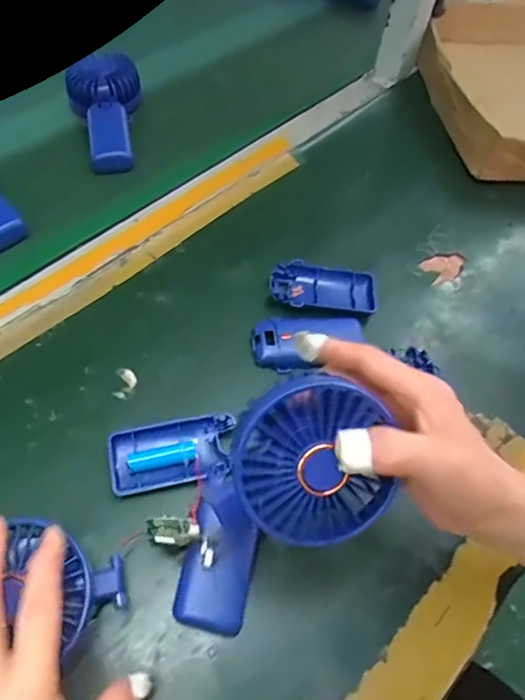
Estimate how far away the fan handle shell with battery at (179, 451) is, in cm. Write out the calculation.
Edges: (107, 452), (236, 425)
True span ~ 9.4 cm
Span in pixels = sqrt((236 - 107)**2 + (452 - 425)**2) = 132 px
Focal length ~ 530 px
Depth = focal length * true span / span in pixels = 530 * 9.4 / 132 = 37.7 cm
